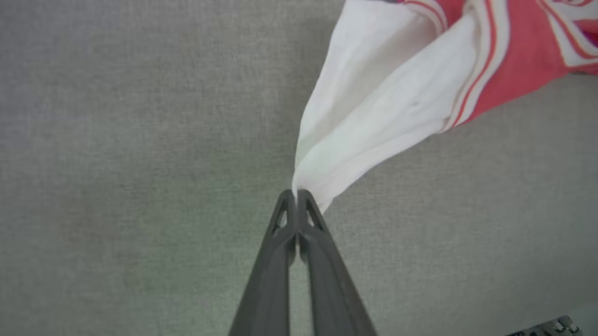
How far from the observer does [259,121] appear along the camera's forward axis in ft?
0.522

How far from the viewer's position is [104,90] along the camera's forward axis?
0.155m

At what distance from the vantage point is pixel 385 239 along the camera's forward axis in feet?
0.542

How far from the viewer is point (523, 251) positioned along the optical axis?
17.7cm

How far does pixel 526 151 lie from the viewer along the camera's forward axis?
6.85 inches

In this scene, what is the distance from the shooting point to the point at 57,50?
15.7 centimetres

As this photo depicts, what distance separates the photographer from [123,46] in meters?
0.159

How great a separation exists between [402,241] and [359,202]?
0.145 ft

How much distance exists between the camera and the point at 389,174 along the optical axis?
0.164 m

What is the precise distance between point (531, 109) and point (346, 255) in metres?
0.188

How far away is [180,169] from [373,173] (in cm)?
13.4

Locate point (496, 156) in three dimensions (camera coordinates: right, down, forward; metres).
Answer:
(0.153, -0.005, 0.171)

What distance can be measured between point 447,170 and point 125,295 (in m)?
0.245

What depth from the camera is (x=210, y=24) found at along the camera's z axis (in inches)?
6.43

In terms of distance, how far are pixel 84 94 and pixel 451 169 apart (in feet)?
0.880

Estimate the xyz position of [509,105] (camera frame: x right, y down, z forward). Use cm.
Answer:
(16.7, -4.5, 17.4)

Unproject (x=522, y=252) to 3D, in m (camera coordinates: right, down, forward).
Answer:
(0.182, 0.073, 0.177)

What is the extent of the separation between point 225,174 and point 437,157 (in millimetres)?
153
